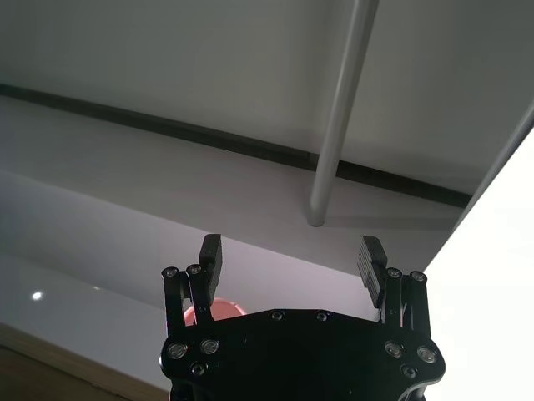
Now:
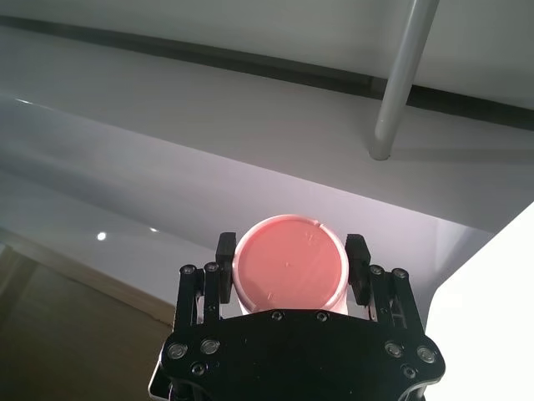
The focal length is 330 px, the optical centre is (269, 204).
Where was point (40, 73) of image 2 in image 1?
out of view
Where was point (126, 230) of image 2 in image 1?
[67, 288]
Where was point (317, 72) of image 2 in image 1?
[262, 144]
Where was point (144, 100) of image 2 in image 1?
[99, 163]
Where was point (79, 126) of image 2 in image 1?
[29, 185]
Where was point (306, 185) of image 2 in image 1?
[250, 248]
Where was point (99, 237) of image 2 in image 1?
[35, 296]
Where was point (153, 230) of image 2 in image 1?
[96, 288]
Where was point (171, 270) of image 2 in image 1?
[114, 330]
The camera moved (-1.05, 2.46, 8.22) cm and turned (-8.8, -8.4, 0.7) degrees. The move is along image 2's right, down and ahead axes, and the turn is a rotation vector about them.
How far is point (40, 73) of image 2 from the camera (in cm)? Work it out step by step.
Same point in image 1: out of view, so can't triangulate
Estimated depth ≈ 106.4 cm
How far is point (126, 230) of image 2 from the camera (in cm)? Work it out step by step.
Same point in image 1: (67, 288)
Lens distortion: small
Corrected for the turn = (67, 288) rotated by (8.8, 8.4, -0.7) degrees = (133, 233)
Shift in x = 133 − 126 = 7 px, too small to triangulate
Estimated depth ≈ 129.4 cm
